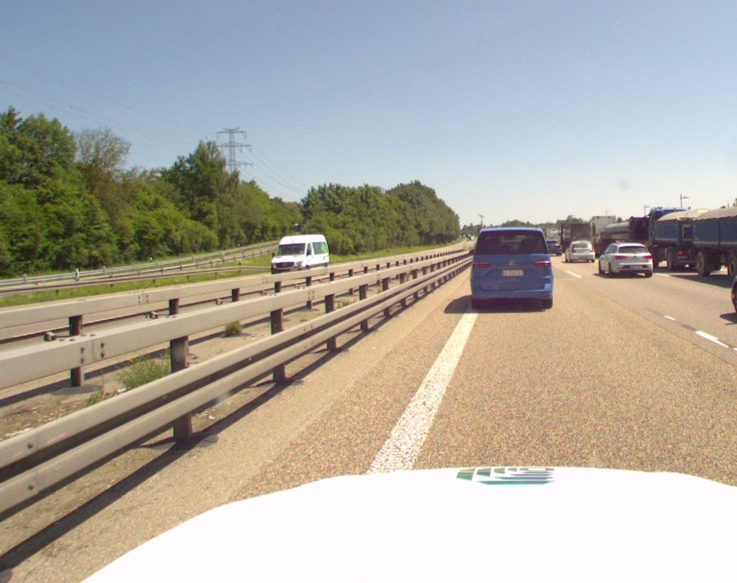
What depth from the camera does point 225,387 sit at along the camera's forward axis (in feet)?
17.0

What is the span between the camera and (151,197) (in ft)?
269

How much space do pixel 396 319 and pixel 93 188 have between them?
64740 millimetres

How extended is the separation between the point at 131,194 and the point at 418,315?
70.2 meters

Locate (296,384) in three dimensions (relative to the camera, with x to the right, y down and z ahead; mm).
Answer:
(-689, 991, 7094)

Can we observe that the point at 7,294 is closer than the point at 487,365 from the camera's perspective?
No

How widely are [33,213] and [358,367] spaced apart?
176 ft

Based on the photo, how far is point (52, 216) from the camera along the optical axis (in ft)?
188

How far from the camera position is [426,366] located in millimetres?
7595

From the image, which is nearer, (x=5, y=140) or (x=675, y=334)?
(x=675, y=334)

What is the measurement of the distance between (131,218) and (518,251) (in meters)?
66.9

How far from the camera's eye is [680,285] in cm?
1795

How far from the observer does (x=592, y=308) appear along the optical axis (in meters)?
12.8

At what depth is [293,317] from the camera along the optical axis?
14173 millimetres

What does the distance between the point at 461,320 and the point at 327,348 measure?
3.74 m

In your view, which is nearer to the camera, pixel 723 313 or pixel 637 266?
pixel 723 313

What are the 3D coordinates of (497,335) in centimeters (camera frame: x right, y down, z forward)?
(217, 71, 963)

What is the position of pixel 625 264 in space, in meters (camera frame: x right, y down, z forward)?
(10.27, -0.98, 22.34)

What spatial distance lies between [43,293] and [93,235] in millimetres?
29047

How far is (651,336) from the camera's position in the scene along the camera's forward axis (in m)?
8.88

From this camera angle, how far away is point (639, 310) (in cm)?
1211

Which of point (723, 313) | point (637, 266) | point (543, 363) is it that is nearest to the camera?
point (543, 363)

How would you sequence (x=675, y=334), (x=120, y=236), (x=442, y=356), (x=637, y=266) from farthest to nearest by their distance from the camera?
(x=120, y=236), (x=637, y=266), (x=675, y=334), (x=442, y=356)
